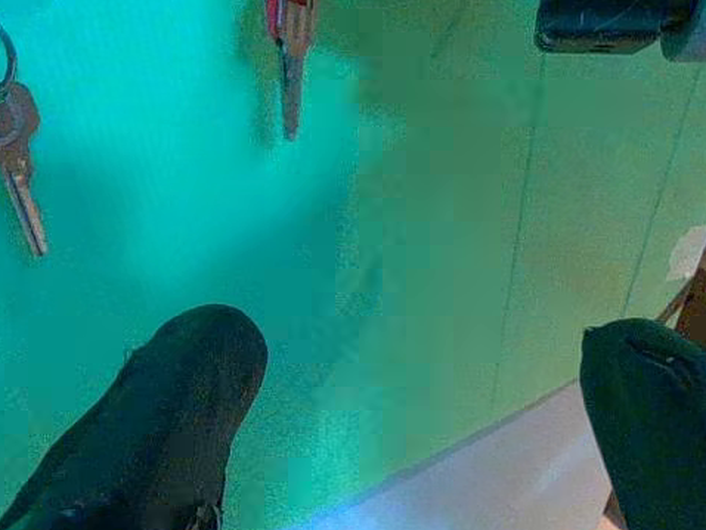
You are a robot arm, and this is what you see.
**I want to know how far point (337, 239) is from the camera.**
Around 9.9in

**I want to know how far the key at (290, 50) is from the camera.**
Around 7.5in

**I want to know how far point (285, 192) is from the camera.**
Around 8.9in

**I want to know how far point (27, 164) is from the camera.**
Around 6.6in

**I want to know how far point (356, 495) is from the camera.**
Around 14.1in

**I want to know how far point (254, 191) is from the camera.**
Around 8.6in

